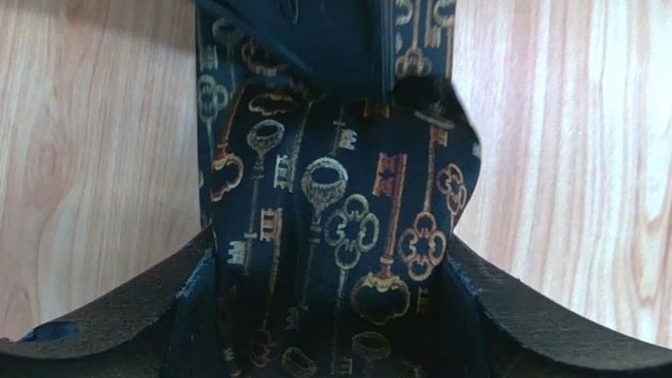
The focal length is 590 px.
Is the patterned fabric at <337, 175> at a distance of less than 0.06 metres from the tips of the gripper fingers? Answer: Yes.
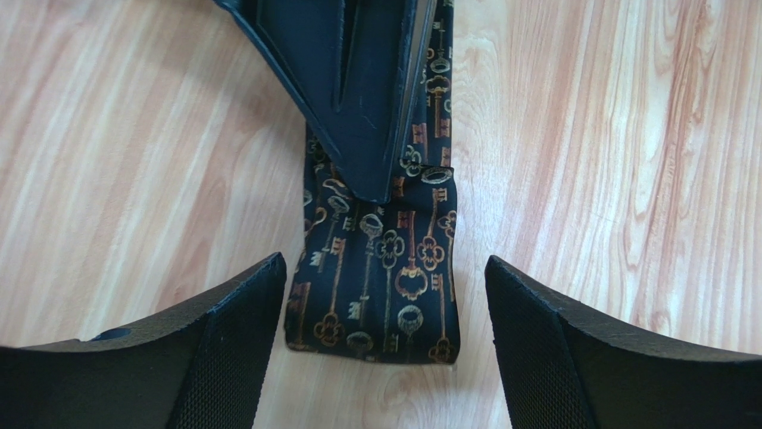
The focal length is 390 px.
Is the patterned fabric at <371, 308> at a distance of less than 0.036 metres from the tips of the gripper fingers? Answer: Yes.
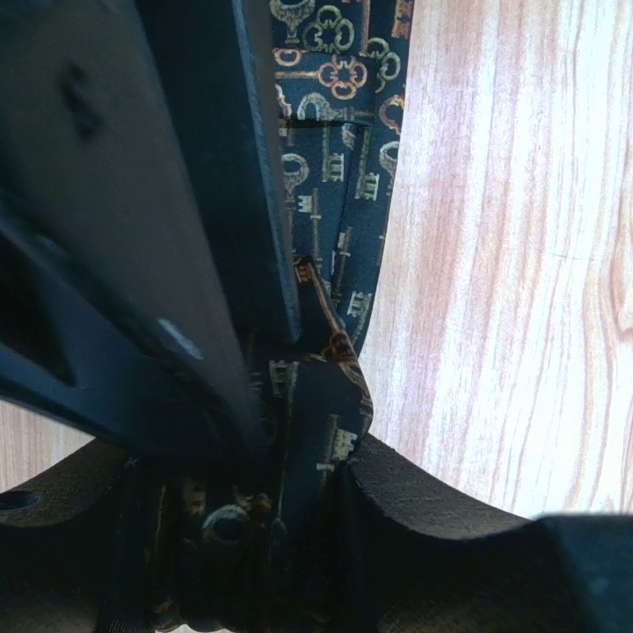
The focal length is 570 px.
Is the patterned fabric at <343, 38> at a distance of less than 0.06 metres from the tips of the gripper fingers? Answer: No.
